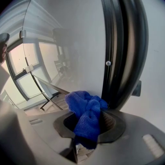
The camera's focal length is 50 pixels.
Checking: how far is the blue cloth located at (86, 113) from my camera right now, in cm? approx. 7.3 cm
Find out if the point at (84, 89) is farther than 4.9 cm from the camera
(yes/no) yes
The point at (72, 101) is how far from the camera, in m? approx. 0.083 m
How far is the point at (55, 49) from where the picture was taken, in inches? approx. 4.1 in
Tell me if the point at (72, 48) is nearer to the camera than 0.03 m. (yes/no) no
